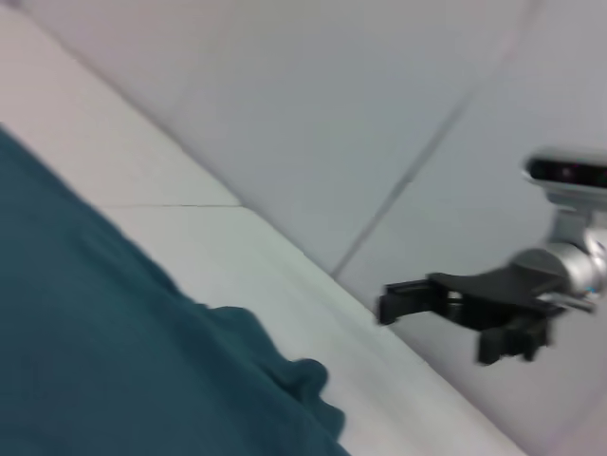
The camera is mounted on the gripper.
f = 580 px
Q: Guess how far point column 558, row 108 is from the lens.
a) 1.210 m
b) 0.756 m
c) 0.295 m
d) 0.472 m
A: b
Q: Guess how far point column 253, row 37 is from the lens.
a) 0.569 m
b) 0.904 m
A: b
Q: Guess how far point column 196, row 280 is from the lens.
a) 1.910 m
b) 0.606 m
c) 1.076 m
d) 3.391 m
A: b
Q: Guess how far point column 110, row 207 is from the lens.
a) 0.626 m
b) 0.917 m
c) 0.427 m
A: a
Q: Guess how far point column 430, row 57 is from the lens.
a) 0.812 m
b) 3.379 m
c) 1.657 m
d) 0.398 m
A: a
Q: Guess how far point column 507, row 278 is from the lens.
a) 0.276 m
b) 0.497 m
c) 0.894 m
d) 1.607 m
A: b
